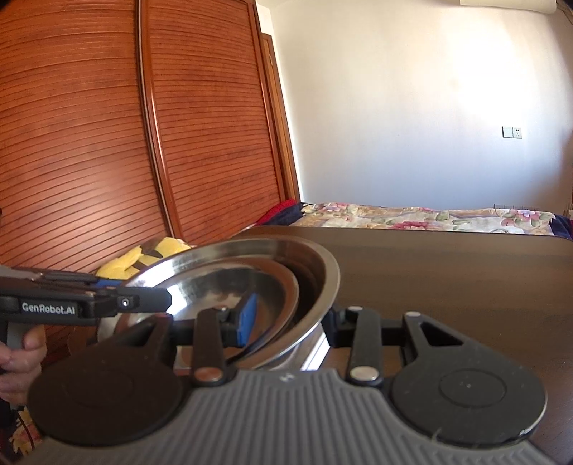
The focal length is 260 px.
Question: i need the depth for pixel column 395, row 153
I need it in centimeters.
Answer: 190.5 centimetres.

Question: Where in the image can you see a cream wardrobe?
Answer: Cream wardrobe not visible.

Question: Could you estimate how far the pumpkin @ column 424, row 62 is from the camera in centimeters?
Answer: Pumpkin not visible.

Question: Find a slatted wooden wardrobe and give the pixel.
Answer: column 107, row 143

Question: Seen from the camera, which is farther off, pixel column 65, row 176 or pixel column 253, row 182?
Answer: Pixel column 253, row 182.

